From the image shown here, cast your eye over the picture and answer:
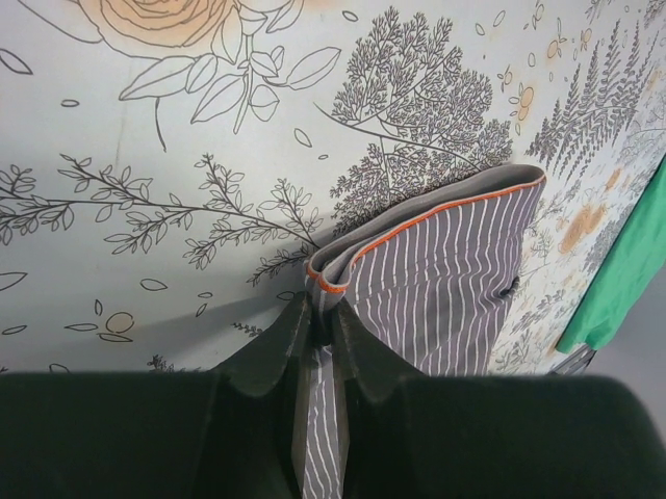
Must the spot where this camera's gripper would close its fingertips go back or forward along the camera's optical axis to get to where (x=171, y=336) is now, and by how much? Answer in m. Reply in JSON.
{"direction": "back", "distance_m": 0.020}

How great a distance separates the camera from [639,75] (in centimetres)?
27.8

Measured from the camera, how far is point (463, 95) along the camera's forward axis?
167 mm

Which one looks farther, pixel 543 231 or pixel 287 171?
pixel 543 231

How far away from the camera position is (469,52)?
15.7 centimetres

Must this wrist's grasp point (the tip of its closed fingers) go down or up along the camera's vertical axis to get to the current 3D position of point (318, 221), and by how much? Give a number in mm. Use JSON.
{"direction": "up", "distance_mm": 29}

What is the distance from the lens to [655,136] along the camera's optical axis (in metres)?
0.371

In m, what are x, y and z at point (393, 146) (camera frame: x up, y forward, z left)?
(0.041, 0.154, -0.026)

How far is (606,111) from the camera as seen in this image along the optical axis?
0.888ft

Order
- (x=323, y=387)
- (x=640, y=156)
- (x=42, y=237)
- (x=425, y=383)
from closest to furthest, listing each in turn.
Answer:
1. (x=425, y=383)
2. (x=42, y=237)
3. (x=323, y=387)
4. (x=640, y=156)

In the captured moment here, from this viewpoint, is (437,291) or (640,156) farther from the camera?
(640,156)

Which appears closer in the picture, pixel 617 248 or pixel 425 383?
pixel 425 383

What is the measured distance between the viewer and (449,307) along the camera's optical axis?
0.694 ft

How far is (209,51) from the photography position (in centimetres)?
9.8

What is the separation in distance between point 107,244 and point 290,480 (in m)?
0.072

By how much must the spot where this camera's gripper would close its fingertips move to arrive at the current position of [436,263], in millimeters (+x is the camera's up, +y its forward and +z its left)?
(13, 41, -53)

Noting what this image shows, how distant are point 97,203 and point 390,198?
0.354ft

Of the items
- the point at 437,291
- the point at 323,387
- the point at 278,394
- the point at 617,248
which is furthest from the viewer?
the point at 617,248

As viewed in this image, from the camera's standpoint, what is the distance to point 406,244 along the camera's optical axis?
170mm

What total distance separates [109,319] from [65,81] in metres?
0.062

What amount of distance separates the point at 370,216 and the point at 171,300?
8.3cm

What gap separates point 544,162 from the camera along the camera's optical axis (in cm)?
24.5

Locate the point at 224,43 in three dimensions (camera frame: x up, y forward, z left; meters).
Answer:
(0.052, 0.099, 0.025)

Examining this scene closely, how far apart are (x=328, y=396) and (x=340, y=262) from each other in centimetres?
7.8

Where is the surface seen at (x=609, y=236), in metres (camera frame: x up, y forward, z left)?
(0.018, 0.431, -0.304)

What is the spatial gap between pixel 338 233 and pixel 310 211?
0.062 ft

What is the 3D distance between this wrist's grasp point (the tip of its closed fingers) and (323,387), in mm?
54
